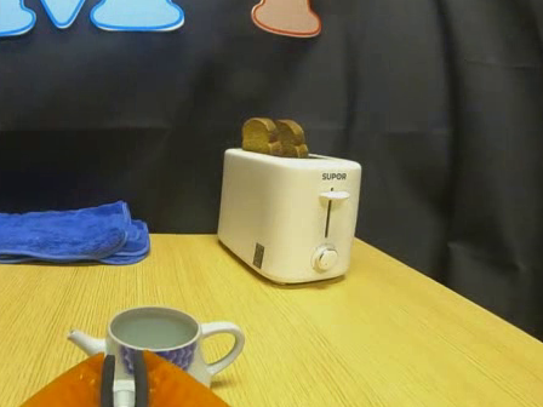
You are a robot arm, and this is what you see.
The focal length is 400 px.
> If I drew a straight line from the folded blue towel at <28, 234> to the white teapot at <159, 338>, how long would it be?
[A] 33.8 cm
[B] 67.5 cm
A
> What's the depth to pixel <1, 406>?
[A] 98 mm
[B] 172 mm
B
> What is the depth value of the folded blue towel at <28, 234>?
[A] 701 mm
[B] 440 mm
B
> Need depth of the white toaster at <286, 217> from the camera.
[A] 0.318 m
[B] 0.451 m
B
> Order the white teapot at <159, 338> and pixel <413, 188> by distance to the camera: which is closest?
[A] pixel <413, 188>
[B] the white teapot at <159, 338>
B
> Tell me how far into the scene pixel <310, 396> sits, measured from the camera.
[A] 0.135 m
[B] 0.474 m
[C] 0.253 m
C
